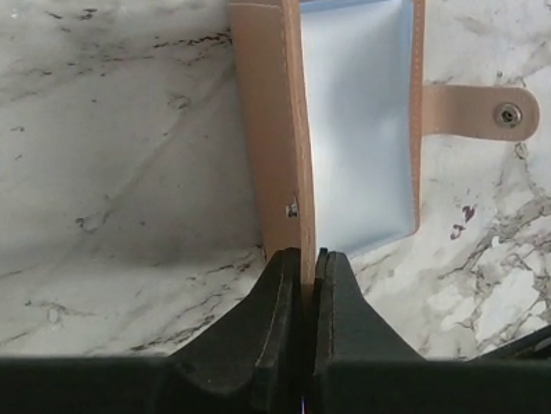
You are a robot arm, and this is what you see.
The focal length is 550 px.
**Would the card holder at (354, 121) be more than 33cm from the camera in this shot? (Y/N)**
N

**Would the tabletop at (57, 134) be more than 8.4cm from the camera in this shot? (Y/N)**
Y

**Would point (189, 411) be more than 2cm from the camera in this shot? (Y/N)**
Y

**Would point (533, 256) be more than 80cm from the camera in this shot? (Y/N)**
N

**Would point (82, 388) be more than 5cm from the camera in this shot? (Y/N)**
N

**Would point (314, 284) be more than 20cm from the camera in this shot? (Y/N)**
N

